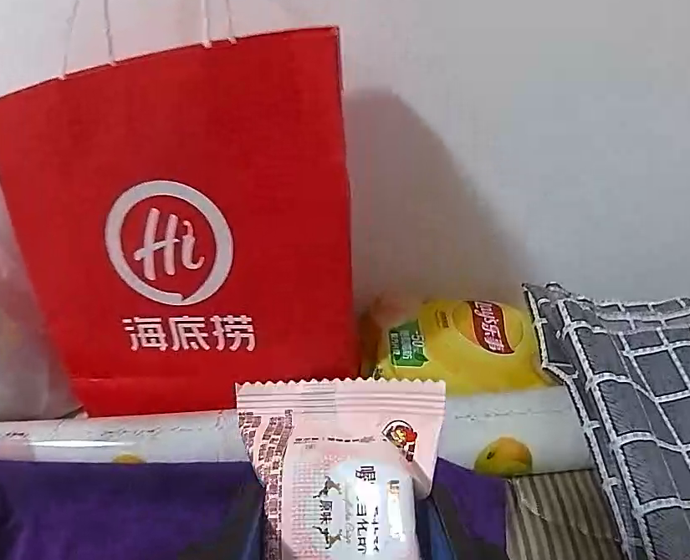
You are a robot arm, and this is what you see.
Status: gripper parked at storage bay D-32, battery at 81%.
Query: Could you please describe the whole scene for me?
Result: A red paper shopping bag with white lettering stands against a pale wall, with a yellow Lay's chip bag beside it and a grey checked fabric item on the right. In front, a pale pink snack packet is held up near the camera, with purple cloth and a long white cylinder-like shape with fruit pictures behind it.
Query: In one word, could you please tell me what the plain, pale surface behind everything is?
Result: Wall
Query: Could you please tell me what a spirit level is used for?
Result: A spirit level is used to check whether a surface is perfectly horizontal or vertical.
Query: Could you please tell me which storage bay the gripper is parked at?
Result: The gripper is parked at storage bay D-32.
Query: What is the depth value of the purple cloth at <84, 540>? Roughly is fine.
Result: 27 cm
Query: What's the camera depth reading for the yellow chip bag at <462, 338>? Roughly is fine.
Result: 39 cm
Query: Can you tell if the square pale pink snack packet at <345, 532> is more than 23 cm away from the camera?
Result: no
